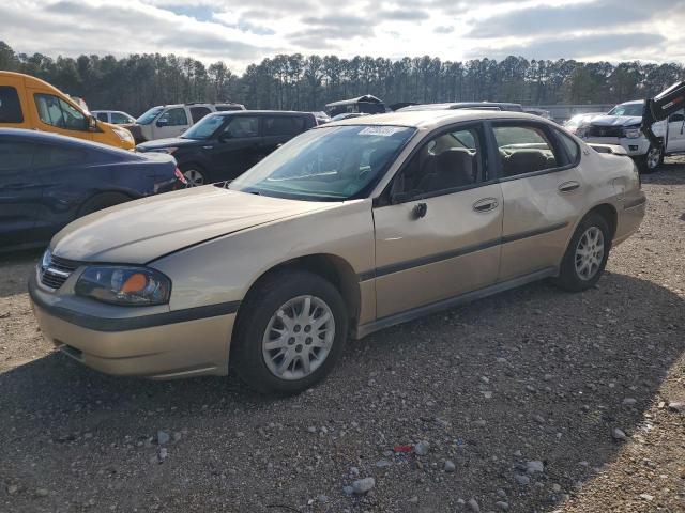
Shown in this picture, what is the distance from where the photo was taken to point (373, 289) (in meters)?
3.42

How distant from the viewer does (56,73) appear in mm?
62062

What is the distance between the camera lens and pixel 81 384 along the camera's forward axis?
333 centimetres

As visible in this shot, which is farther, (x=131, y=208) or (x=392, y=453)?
(x=131, y=208)

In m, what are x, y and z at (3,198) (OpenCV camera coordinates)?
(-3.45, -0.59, 5.72)

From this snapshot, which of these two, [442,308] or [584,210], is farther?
[584,210]

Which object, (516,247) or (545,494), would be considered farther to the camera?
(516,247)

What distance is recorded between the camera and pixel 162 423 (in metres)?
2.96

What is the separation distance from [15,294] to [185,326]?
3041mm

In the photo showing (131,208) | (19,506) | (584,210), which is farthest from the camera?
(584,210)

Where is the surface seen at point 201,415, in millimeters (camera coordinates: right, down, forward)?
(-762, 860, 3035)

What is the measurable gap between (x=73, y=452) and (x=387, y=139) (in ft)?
8.59

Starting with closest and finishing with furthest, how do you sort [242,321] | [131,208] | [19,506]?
1. [19,506]
2. [242,321]
3. [131,208]

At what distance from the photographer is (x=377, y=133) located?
3.96 meters

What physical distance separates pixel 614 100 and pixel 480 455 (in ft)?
250

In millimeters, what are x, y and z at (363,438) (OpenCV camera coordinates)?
(105, 914, 2809)

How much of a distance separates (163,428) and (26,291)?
2861mm

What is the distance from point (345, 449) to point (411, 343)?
1.31 metres

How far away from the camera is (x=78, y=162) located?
6254 millimetres

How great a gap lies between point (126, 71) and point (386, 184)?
77.3m

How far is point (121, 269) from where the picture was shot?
280cm

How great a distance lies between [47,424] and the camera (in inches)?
116

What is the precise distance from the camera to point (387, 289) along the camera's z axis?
3.49 meters
